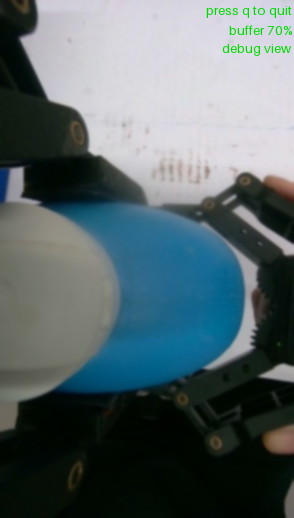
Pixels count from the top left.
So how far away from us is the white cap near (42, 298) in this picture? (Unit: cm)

approximately 5.0 centimetres

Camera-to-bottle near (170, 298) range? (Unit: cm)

approximately 6.9 centimetres

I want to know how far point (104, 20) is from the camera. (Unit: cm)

approximately 36.2 centimetres

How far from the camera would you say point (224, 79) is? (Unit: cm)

approximately 33.8 centimetres

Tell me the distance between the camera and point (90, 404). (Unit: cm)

approximately 7.3 centimetres

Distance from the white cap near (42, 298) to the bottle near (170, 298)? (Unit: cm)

approximately 3.2 centimetres

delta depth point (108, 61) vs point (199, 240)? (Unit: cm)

approximately 27.9 centimetres

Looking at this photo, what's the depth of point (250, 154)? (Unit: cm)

approximately 32.7 centimetres

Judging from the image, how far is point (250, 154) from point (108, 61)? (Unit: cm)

approximately 22.9 centimetres

